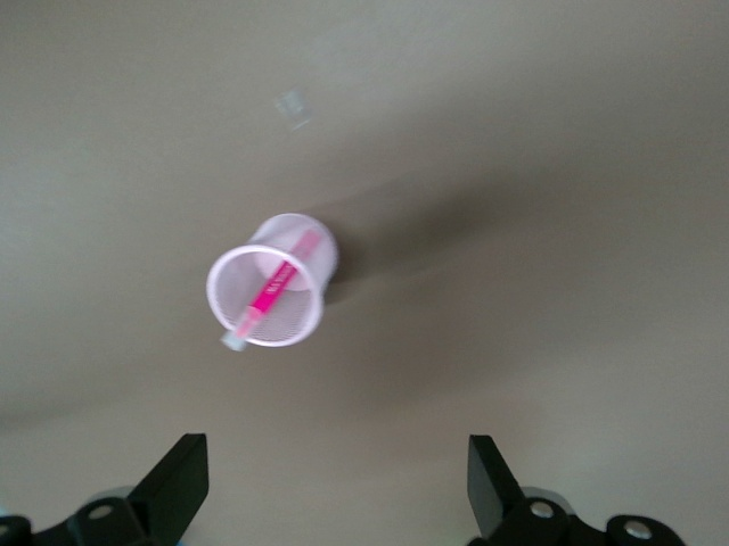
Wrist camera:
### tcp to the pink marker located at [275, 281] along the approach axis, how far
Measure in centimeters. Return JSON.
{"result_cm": 21.7}

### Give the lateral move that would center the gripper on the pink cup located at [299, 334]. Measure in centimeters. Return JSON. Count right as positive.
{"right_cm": -4.7}

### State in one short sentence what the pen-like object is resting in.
It is resting in a pale, open-topped cup.

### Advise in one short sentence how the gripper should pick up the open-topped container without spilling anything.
Grip it gently around its sides and keep it upright while lifting.

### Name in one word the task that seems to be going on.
Tidying

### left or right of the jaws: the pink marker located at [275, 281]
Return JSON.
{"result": "left"}

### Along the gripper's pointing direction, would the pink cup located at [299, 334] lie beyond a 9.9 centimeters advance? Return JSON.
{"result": true}

